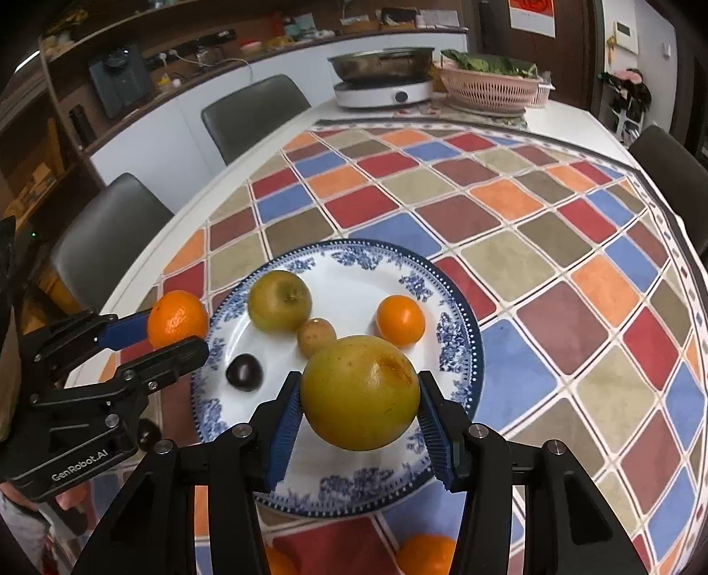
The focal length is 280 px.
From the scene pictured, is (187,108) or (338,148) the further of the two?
(187,108)

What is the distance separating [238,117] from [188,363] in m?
0.789

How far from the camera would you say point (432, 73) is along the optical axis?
0.508 m

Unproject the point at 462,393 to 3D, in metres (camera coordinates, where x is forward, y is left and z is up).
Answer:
(0.148, -0.065, -0.062)

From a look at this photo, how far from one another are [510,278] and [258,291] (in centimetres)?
20.0

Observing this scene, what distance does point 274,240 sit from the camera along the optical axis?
0.297m

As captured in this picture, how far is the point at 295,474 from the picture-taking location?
0.139 meters

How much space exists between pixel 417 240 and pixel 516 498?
0.226 meters

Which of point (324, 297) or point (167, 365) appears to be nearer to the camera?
point (167, 365)

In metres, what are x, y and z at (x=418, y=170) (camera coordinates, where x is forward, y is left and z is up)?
(0.338, -0.083, 0.156)

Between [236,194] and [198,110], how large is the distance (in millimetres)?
791

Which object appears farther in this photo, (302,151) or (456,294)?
(302,151)

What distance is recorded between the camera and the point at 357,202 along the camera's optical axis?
1.023 feet

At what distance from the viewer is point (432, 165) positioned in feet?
1.118

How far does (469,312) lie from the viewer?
0.588ft

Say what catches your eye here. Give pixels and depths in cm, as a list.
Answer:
- small brown kiwi [315, 337]: 18.1 cm
- yellow-green apple [359, 391]: 8.6 cm
- blue-and-white plate [455, 325]: 17.9 cm
- dark plum [243, 371]: 17.5 cm
- green apple [278, 298]: 18.6 cm

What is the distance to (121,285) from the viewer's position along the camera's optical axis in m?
0.329

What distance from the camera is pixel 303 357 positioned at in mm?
196
